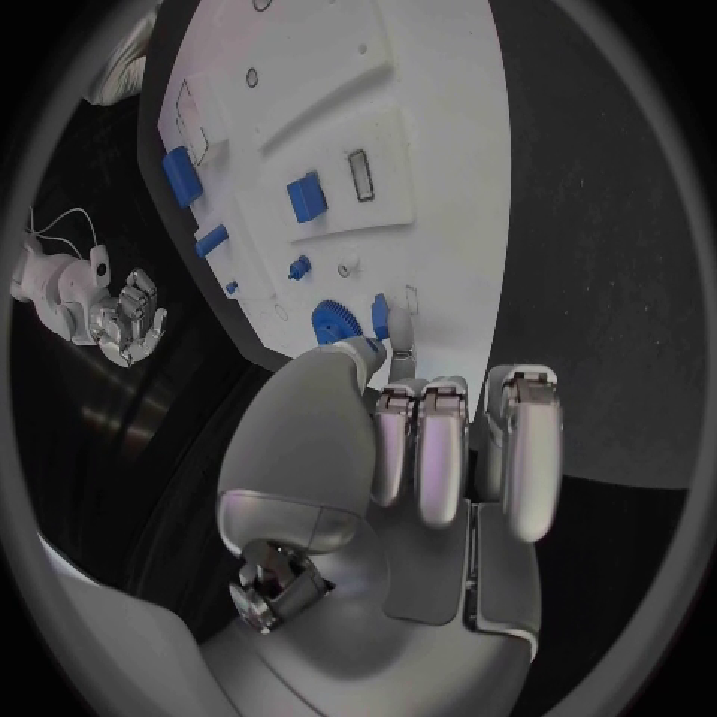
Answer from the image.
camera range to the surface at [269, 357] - 41.5 cm
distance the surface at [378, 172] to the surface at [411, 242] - 3.9 cm
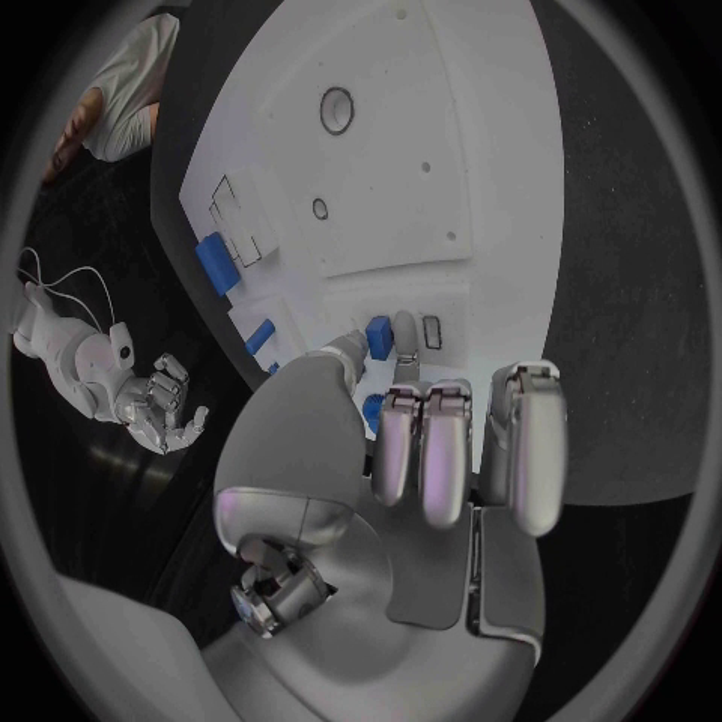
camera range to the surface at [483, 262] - 9.7 cm
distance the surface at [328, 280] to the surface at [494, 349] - 13.3 cm
